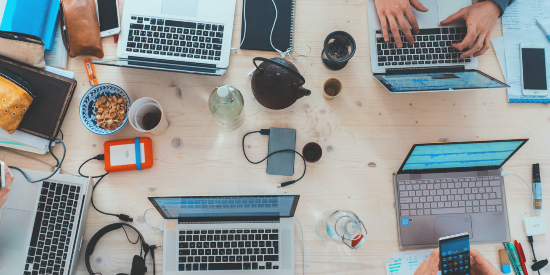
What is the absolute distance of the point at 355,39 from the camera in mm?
1083

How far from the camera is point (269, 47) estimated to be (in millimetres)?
1060

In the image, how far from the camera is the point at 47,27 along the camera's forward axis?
3.27 feet

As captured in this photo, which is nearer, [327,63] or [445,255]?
[445,255]

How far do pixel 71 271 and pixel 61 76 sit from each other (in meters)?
0.64

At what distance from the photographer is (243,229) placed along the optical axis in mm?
945

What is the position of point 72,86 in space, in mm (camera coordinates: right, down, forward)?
(-694, -174, 1008)

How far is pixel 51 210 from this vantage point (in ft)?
3.00

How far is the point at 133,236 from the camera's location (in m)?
0.98

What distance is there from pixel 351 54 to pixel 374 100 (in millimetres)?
207

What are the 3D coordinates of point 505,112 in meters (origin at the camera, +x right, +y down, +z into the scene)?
(0.83, -0.09, 1.07)

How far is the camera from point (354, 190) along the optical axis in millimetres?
1022

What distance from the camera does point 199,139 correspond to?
103 centimetres

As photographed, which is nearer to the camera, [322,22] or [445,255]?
[445,255]

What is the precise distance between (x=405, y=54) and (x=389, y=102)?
0.56 ft

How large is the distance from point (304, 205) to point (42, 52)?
1.01 metres

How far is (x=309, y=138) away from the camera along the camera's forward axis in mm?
1036

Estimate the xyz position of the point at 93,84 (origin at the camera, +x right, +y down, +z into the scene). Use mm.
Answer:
(-636, -186, 1034)

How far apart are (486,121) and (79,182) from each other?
1.40 metres

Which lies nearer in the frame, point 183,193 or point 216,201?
point 216,201

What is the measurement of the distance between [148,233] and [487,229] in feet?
3.75
